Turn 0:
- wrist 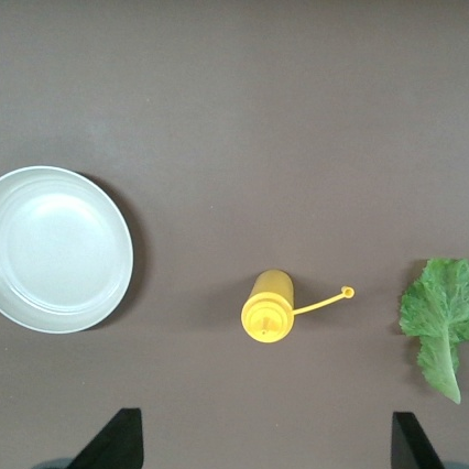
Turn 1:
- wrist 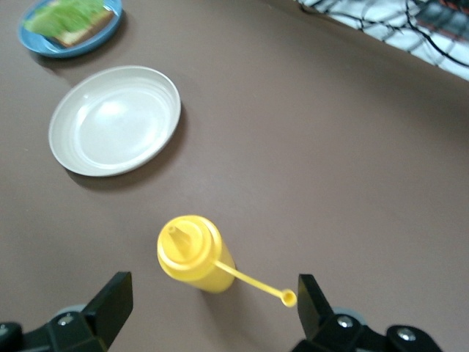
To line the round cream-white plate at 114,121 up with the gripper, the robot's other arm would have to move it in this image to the right.
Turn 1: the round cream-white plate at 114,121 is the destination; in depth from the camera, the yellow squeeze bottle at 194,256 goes farther
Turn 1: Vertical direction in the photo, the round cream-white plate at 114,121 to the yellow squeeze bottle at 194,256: down.
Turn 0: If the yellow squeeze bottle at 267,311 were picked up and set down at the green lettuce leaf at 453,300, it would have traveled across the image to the right.
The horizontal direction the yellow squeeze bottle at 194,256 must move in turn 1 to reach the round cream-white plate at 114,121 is left.
